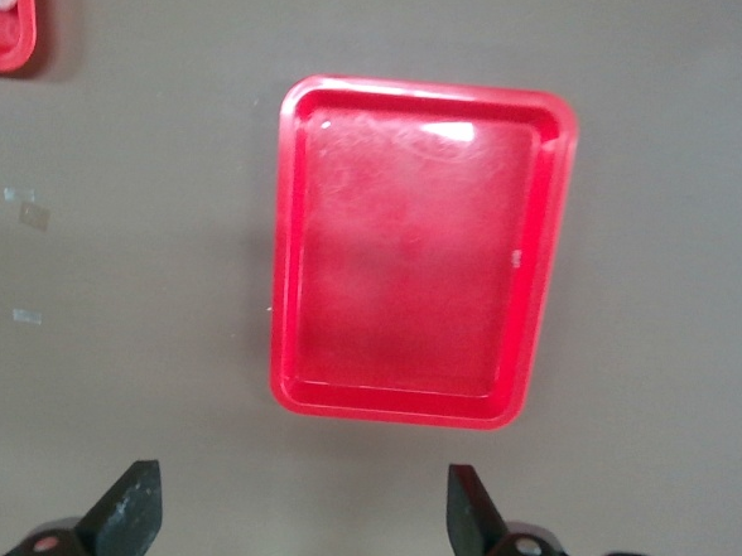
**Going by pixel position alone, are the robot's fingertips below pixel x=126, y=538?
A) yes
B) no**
B

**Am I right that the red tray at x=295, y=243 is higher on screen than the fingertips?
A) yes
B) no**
A

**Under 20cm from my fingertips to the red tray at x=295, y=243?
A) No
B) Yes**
A

